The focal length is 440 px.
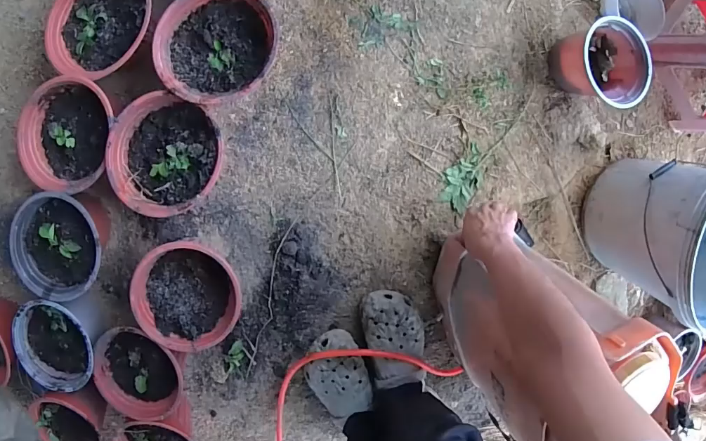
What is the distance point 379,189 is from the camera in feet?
2.55

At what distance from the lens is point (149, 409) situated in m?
0.62

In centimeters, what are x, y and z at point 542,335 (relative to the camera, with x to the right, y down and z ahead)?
(17.6, 10.5, 36.6)

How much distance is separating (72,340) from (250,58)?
1.755ft

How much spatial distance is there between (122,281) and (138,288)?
16.9 centimetres

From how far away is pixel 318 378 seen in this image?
0.78 meters

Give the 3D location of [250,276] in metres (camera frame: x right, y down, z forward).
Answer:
(-0.186, 0.097, 0.763)

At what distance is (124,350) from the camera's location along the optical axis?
644 mm

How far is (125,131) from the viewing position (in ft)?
1.85

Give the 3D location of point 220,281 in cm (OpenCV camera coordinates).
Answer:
(-21.7, 9.4, 67.8)

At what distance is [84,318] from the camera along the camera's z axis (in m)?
0.61

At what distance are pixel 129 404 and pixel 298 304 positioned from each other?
14.30 inches

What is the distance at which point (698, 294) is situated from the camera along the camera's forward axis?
0.69m

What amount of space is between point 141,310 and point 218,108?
34.7 centimetres

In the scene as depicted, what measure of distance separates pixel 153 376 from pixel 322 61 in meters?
0.60

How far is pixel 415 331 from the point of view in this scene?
2.618ft

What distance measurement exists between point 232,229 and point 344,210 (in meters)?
0.20

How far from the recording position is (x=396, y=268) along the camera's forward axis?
2.661 ft
